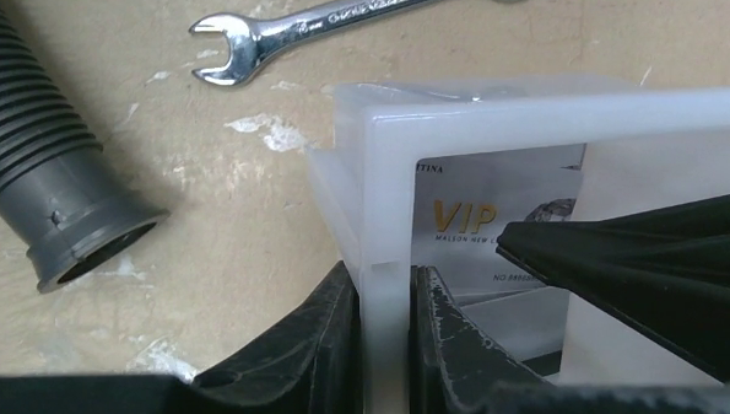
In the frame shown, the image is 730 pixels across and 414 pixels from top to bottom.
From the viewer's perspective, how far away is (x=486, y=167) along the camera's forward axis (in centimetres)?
19.8

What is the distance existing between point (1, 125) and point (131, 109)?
0.179ft

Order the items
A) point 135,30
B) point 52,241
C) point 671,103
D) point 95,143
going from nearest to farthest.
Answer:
point 671,103 → point 52,241 → point 95,143 → point 135,30

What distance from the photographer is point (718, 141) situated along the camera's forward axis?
142 mm

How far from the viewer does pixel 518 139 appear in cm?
10.9

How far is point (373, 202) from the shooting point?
0.106 meters

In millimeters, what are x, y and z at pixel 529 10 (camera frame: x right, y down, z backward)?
(83, -99, -255)

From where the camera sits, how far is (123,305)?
0.259 metres

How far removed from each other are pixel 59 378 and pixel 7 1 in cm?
26.7

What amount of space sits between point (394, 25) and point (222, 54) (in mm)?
81

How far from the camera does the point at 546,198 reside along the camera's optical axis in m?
0.207

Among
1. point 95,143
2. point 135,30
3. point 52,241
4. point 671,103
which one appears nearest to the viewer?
point 671,103

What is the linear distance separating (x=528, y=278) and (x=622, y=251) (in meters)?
0.083

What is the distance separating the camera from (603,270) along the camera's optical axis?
0.126m

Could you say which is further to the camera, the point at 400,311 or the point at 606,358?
the point at 606,358

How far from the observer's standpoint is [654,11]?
258mm

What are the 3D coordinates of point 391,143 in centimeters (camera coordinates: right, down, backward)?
(0.5, -1.2, -10.2)

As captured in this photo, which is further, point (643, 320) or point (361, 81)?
point (361, 81)

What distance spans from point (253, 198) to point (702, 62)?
0.800 feet

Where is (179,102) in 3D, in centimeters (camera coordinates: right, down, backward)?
(-8.5, -4.8, -25.1)

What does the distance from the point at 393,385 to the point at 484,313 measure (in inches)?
4.07

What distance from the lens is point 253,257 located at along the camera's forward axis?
260mm

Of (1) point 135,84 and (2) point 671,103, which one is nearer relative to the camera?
(2) point 671,103
